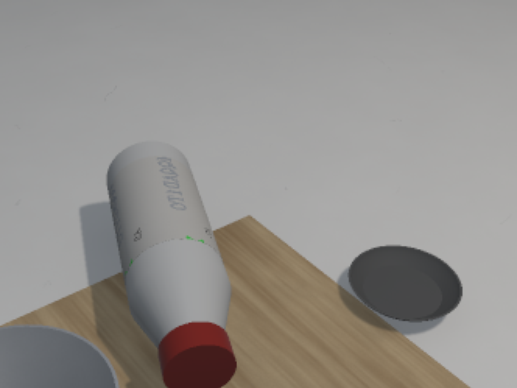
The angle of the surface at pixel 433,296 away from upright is 88°.
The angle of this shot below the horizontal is 35°.
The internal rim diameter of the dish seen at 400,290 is 2.1 in.
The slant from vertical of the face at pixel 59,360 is 40°.
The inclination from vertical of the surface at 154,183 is 85°.
